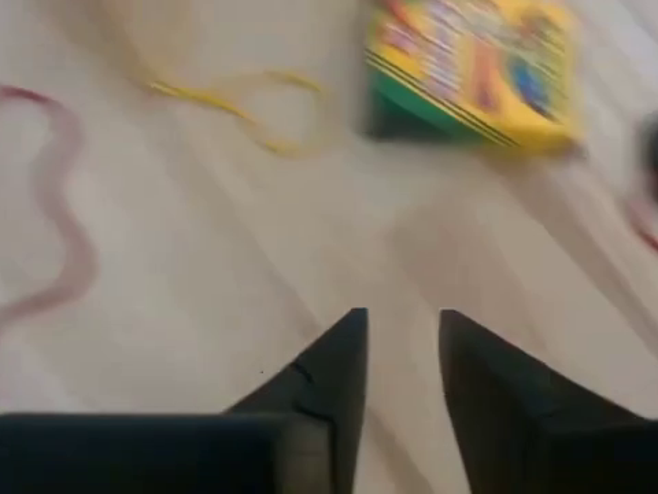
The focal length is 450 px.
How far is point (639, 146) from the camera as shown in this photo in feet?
0.736

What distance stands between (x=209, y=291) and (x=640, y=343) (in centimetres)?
20.2

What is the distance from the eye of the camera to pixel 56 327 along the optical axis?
183mm

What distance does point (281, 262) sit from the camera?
7.69 inches

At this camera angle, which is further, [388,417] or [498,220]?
[498,220]

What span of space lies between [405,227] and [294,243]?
51 millimetres

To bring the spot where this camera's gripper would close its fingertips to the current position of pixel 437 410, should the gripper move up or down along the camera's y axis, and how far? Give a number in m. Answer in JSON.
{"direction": "down", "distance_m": 0.051}

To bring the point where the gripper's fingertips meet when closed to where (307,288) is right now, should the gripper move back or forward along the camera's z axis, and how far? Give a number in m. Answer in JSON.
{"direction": "forward", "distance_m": 0.086}

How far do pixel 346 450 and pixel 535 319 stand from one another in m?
0.156

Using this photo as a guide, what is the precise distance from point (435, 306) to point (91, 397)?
144mm

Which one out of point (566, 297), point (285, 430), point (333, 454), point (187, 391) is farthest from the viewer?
point (566, 297)

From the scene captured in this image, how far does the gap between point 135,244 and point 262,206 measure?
0.179 ft

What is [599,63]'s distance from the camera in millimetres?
234

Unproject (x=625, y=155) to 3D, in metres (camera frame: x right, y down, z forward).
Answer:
(0.159, -0.049, 0.222)

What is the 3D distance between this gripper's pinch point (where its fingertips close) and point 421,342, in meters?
0.090

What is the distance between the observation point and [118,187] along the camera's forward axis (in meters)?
0.197

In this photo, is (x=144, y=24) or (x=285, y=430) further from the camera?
(x=144, y=24)

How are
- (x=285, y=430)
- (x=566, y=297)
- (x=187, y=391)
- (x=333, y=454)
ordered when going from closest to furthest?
(x=285, y=430)
(x=333, y=454)
(x=187, y=391)
(x=566, y=297)

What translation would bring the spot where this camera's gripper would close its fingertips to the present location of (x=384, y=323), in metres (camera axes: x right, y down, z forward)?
(0.004, 0.014, 0.085)

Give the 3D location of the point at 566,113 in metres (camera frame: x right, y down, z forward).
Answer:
(0.109, -0.062, 0.194)

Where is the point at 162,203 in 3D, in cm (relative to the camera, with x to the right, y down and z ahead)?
(-7.1, -1.9, 19.7)

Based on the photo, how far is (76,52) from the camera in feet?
0.689

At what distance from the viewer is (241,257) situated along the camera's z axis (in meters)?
0.195

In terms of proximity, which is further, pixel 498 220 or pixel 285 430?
pixel 498 220

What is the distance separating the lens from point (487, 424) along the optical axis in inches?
2.80

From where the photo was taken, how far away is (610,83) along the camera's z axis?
0.232 m
